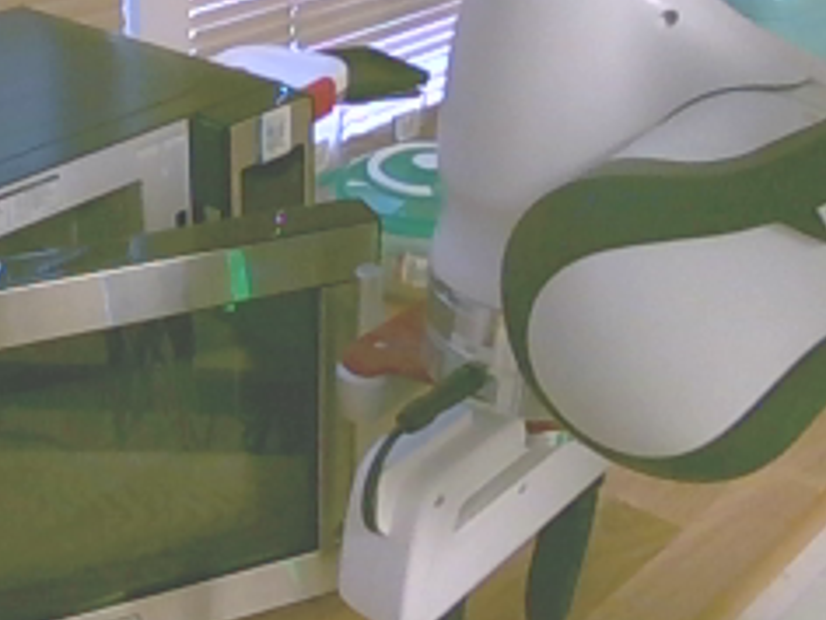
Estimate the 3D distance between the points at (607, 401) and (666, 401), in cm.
1.8
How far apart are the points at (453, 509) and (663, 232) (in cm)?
18.2
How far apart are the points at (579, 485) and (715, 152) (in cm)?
24.2
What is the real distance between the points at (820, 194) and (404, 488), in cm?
21.0
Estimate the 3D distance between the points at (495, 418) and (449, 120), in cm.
11.9
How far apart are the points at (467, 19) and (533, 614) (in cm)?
32.1
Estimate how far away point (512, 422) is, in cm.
54.7
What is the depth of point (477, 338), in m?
0.533
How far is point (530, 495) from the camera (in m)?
0.576
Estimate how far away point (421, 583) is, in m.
0.528
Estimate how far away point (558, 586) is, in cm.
66.0
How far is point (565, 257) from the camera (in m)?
0.405
